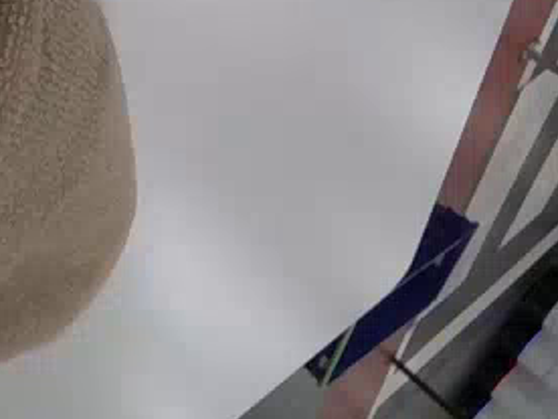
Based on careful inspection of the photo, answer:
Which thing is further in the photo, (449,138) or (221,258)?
(449,138)

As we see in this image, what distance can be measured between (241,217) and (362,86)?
0.379 ft

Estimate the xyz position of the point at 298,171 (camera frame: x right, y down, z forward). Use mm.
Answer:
(12, -26, 538)

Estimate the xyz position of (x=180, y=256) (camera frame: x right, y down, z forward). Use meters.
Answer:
(-0.061, 0.028, 0.495)

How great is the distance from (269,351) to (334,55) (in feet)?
1.179

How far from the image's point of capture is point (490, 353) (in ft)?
29.064

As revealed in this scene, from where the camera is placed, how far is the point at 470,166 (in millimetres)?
4233

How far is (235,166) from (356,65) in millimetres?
101

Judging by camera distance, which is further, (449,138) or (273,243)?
(449,138)

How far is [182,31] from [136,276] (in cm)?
17.6

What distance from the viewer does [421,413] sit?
8066 millimetres

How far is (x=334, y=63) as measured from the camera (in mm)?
473

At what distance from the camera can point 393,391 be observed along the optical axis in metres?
6.841

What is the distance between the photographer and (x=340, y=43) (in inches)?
18.17

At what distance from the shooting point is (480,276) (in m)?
6.345

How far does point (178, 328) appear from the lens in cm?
56.7

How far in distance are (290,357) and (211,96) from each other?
452mm

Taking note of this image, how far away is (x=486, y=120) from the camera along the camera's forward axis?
3897mm

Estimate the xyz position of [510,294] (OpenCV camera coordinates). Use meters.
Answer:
(2.085, 0.748, 7.844)

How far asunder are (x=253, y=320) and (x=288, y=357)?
14.4 centimetres
